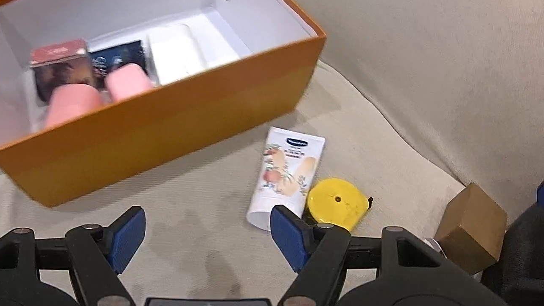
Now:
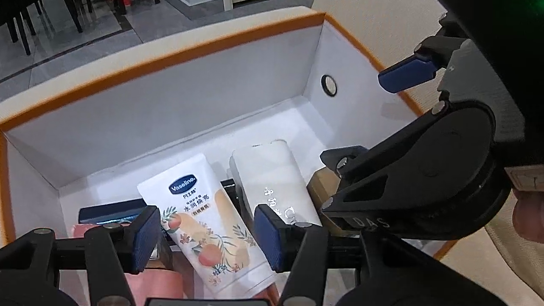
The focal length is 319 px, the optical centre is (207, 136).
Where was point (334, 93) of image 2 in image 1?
out of view
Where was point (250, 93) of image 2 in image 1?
out of view
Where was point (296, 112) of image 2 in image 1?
[204, 16]
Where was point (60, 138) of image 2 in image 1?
[31, 20]
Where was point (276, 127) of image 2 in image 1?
[188, 24]
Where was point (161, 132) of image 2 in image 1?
[101, 23]
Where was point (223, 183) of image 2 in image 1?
[140, 50]
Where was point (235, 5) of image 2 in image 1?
out of view
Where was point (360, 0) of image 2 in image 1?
out of view
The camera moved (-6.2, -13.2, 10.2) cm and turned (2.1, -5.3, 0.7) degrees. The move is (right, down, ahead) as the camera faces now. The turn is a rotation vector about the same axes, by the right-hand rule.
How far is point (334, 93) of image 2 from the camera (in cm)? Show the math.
Match in image 1: out of view, so can't triangulate
Estimated depth: about 29.5 cm
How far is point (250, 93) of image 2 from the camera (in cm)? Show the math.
Match in image 1: out of view, so can't triangulate
Estimated depth: about 31.8 cm
